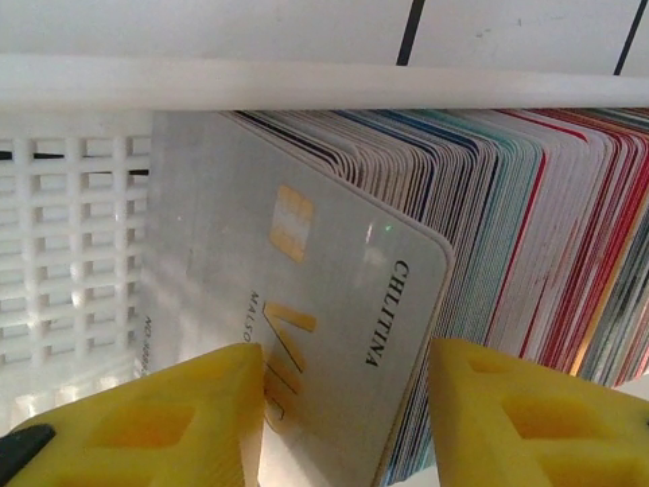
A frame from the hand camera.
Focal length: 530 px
Align with the pale VIP card near (269, 253): left or right? Use a full sentence.
Relative to the gripper, the pale VIP card near (269, 253) is on the left.

Range to the pale VIP card near (269, 253)? Use a full sentence.
In camera coordinates, the pale VIP card near (269, 253) has a depth of 3 inches.

Teleop check: in the wrist view, should I jog up or down to line up with the pale VIP card near (269, 253), and how far? Use a full sentence.
To bring the jaws onto the pale VIP card near (269, 253) vertically in the wrist view, the gripper should travel 1 inch up.

